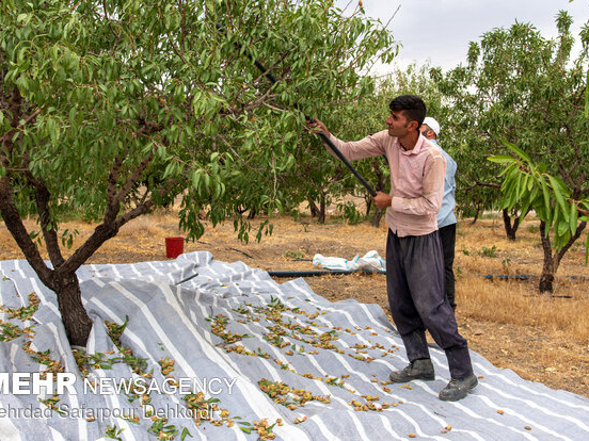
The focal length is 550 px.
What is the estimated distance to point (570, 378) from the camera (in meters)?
4.51

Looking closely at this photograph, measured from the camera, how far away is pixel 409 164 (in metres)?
3.78

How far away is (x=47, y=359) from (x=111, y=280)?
59.4 inches

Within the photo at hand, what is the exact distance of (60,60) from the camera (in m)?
2.56

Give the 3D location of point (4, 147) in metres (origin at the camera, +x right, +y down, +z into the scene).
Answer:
(-1.84, -0.46, 3.47)

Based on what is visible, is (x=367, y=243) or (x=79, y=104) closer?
(x=79, y=104)

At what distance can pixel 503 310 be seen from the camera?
619cm

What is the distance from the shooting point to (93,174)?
12.0 feet

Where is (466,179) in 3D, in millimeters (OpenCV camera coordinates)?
(2444, -583, 7800)

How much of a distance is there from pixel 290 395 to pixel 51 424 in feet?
4.86

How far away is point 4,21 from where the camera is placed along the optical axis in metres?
2.92

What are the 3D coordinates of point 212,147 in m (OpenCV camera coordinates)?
(-0.54, -0.48, 3.60)

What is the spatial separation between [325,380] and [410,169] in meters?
1.63

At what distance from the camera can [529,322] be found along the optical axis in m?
5.97

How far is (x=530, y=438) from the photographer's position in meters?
3.19

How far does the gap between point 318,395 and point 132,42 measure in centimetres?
254

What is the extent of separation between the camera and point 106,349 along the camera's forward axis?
12.7ft

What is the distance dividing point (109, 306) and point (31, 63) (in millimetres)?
2334

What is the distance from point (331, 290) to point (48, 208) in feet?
13.0

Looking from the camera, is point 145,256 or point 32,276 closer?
point 32,276

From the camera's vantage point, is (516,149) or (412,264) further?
(412,264)

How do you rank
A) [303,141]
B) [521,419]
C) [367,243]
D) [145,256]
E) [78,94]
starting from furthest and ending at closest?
[367,243] → [145,256] → [303,141] → [521,419] → [78,94]

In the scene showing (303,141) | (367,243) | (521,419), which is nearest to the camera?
(521,419)
